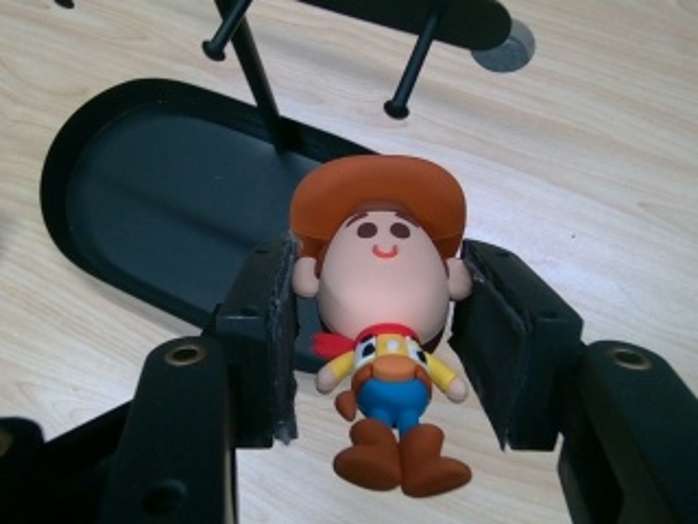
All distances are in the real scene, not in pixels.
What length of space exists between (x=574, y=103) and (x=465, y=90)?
0.261ft

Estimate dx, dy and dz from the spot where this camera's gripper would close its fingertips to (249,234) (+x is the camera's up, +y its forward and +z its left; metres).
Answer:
(0.026, 0.228, 0.078)

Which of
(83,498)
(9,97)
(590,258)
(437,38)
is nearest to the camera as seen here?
(83,498)

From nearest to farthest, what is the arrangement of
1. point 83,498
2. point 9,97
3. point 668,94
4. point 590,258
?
point 83,498 → point 590,258 → point 668,94 → point 9,97

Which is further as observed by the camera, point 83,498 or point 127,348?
point 127,348

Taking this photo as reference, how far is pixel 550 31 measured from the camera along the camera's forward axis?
0.36 m

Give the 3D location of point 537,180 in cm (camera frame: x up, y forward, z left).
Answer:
(5.8, 33.9, -13.4)

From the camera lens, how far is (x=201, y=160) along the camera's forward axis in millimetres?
355

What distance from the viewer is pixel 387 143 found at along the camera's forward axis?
35.3 cm

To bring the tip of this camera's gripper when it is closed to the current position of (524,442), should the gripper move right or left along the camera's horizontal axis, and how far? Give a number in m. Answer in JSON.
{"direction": "right", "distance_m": 0.024}

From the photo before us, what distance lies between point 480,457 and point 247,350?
269 mm

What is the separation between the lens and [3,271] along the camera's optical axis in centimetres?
35.1

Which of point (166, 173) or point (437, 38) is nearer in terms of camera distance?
point (437, 38)

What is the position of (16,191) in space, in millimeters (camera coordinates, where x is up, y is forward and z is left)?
(56, 366, 262)

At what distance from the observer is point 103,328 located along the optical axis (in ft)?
1.10

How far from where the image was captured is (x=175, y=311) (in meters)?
0.33

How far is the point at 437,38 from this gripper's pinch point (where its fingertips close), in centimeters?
10.6

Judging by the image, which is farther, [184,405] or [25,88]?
[25,88]

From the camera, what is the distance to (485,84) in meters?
0.36

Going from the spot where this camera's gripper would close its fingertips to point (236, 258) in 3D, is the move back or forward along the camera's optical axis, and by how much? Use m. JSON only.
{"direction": "forward", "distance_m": 0.225}

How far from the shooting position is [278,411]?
3.16 inches

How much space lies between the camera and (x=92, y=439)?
65mm

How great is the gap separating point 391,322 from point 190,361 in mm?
34

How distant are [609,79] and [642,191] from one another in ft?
0.29

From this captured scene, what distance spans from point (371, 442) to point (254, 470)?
26.5cm

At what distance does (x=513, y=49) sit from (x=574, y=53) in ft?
0.15

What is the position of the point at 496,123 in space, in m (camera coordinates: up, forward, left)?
(0.102, 0.351, -0.108)
